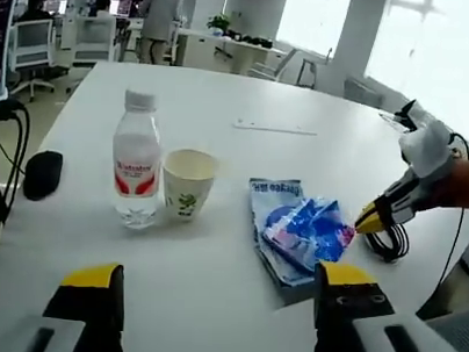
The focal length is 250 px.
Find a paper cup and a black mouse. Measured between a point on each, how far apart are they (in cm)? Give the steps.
Paper cup: at (190, 170), depth ≈ 32.3 cm
Black mouse: at (43, 170), depth ≈ 30.1 cm
Gap across the image ≈ 22.9 cm
Depth gap = 32.3 − 30.1 = 2.2 cm
Distance = √(gap across the image² + depth gap²) = √(22.9² + 2.2²) = 23.0 cm
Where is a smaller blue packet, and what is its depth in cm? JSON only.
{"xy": [311, 234], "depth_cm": 31.9}
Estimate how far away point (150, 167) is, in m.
0.248
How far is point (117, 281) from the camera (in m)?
0.095
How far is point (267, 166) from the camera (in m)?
0.502
